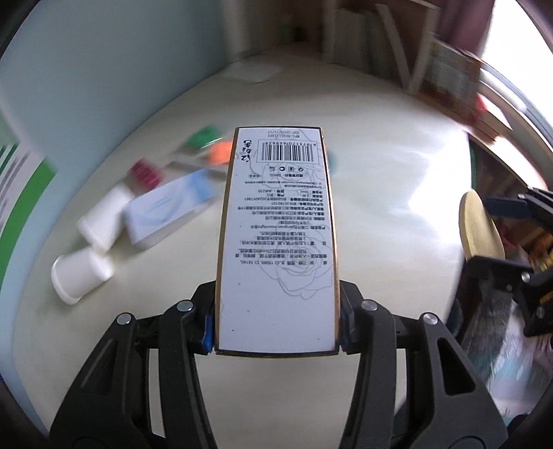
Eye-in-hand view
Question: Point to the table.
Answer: (397, 193)

